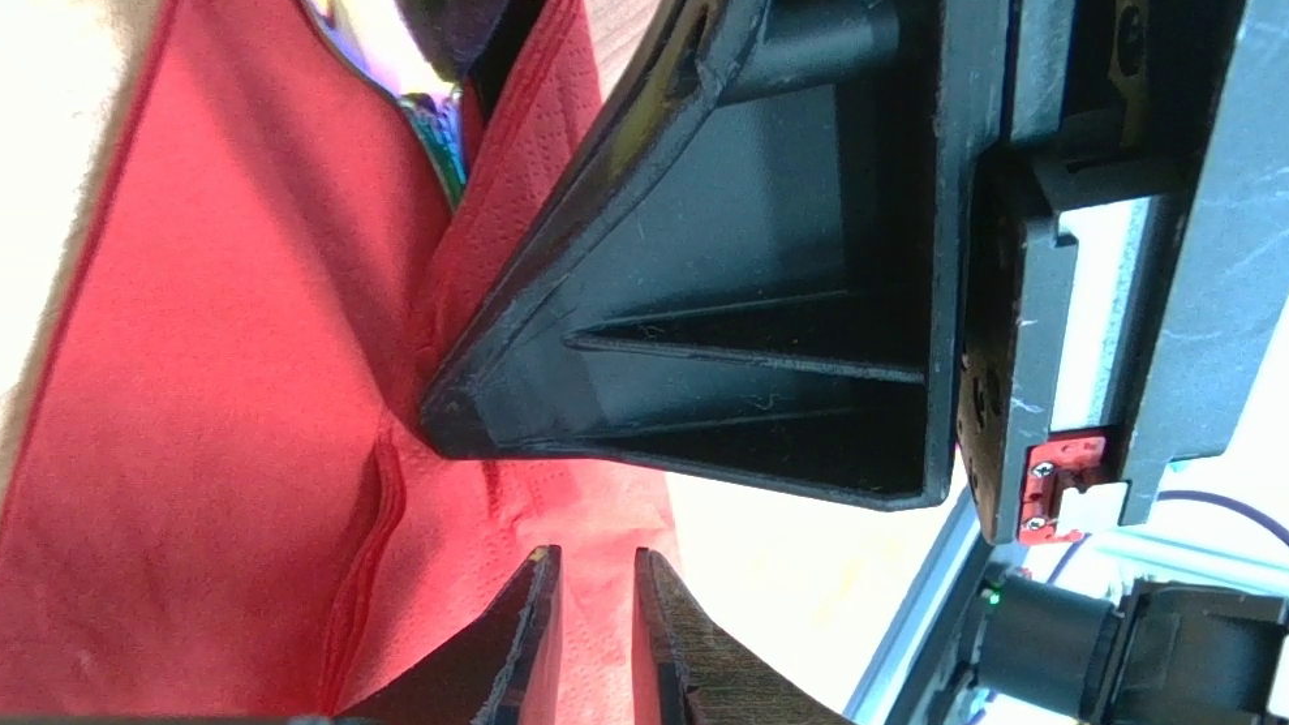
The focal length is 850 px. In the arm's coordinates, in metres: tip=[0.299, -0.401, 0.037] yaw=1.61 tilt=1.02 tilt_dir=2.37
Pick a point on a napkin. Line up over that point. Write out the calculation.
Napkin: at (226, 377)
Where the gripper would land: (492, 536)
Gap right in the image ≈ -0.051 m
Gap up in the image ≈ 0.037 m
Image right, in the arm's axes = (cos(yaw), sin(yaw)) = (cos(1.61), sin(1.61)) = (-0.039, 0.999)
Image up, in the arm's axes = (-sin(yaw), cos(yaw)) = (-0.999, -0.039)
Move = gap right * image right + gap up * image up = -0.051 * (-0.039, 0.999) + 0.037 * (-0.999, -0.039) = (-0.035, -0.052) m
Target = tip + move = (0.299, -0.401) + (-0.035, -0.052) = (0.264, -0.453) m
Length of the move = sqrt((-0.035)^2 + (-0.052)^2) = 0.063 m
Lined up to begin with (within 0.02 m)? 0.063 >= 0.02, so no
